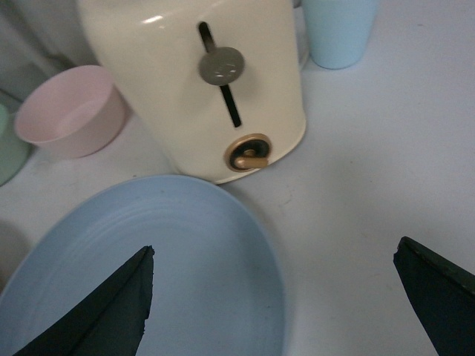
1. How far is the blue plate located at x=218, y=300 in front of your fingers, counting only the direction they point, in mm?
Close to 67 mm.
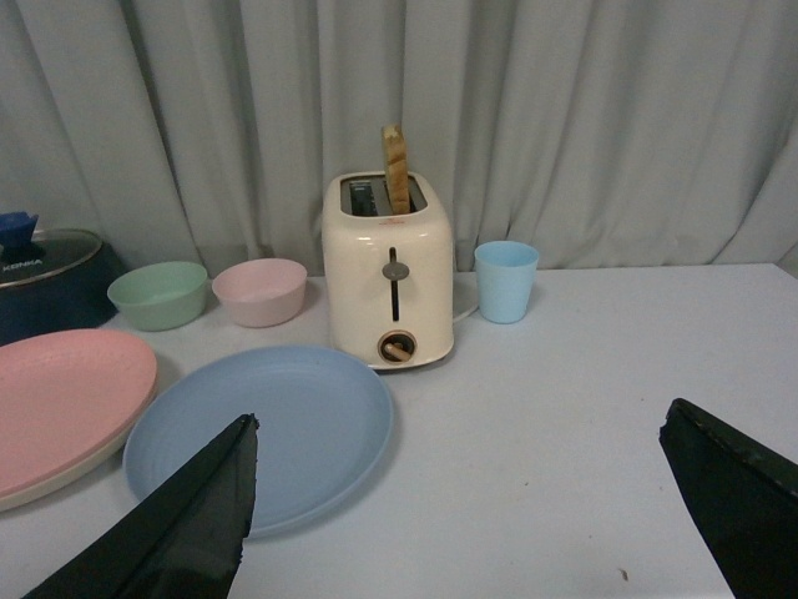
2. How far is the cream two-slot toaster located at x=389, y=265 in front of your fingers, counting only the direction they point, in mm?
Close to 335 mm.
